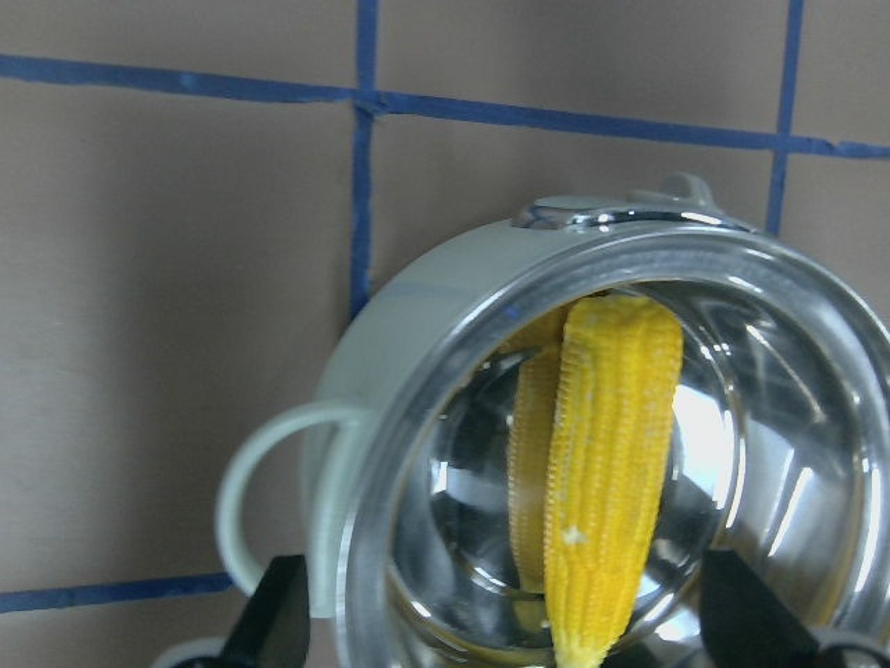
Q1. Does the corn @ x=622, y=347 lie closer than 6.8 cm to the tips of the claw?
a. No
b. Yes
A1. a. No

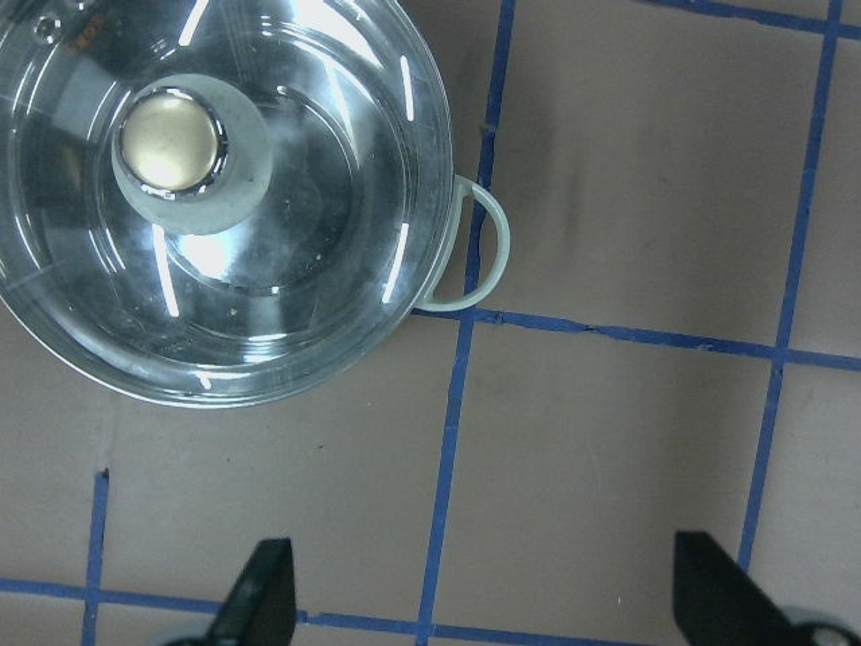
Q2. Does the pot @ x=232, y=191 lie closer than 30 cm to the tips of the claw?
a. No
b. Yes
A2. b. Yes

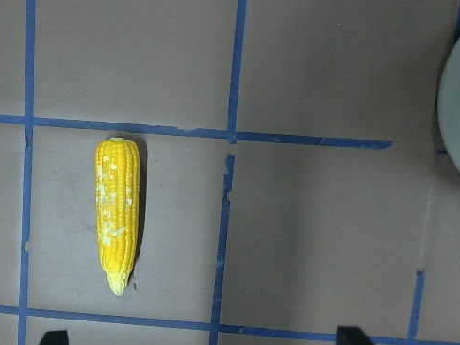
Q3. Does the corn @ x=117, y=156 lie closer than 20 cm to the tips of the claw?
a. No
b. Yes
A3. a. No

